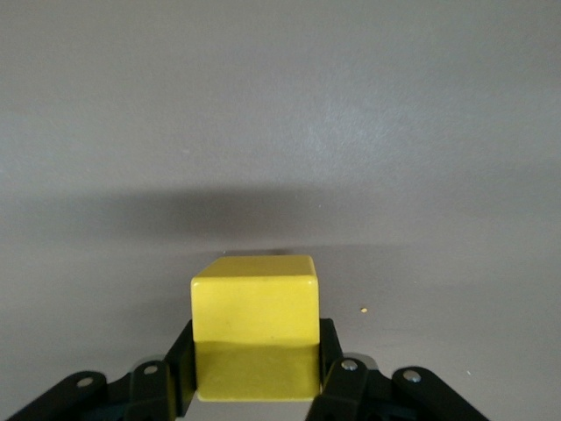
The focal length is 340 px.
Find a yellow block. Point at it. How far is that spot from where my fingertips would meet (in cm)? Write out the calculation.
Where the fingertips would meet: pixel (260, 335), depth ≈ 16.4 cm
Yellow block: pixel (255, 338), depth ≈ 13.4 cm
Forward = object depth − fingertip depth = 13.4 − 16.4 = -3.0 cm
Right of the fingertips ≈ 0.0 cm
Down from the fingertips ≈ -1.0 cm
Total distance = √(forward² + right² + down²) = √((-3.0)² + 0.0² + (-1.0)²) = 3.2 cm
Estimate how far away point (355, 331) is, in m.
0.212
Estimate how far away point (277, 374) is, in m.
0.134
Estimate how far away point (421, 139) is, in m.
0.198
